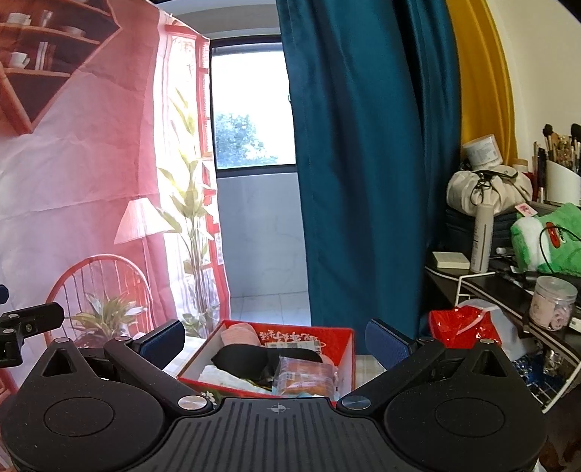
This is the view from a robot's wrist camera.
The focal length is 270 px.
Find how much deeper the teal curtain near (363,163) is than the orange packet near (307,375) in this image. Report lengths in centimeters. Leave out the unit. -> 10.6
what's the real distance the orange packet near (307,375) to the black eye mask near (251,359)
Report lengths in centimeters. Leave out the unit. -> 11.8
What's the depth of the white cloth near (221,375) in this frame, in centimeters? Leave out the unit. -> 43.2
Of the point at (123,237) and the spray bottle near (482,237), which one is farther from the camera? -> point at (123,237)
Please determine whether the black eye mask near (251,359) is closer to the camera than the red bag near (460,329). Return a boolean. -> False
